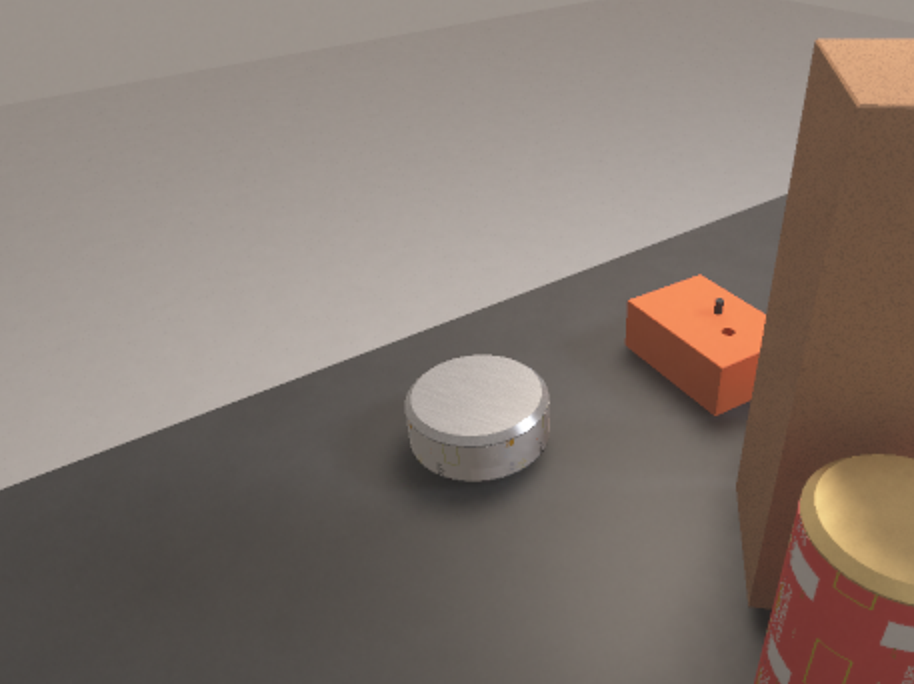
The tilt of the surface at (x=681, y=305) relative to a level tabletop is 0°.
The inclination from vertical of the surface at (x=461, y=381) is 90°.
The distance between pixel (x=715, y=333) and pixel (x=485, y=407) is 6 inches.
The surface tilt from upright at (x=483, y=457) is 0°.
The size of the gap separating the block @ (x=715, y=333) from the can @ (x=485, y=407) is 4 inches.
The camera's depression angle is 34°.
